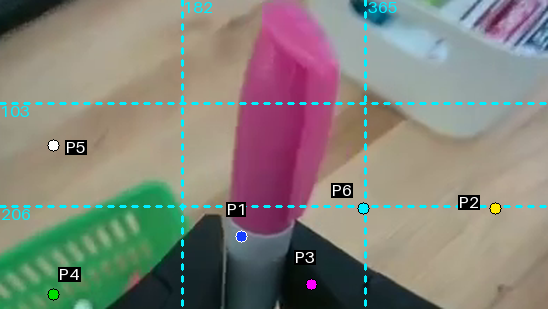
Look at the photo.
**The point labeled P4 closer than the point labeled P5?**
yes

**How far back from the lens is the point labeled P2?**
approximately 26 cm

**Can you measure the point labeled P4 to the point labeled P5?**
approximately 10 cm

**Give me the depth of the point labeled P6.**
approximately 26 cm

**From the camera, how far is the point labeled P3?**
approximately 8 cm

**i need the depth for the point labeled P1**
approximately 9 cm

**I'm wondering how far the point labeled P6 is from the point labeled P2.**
approximately 7 cm

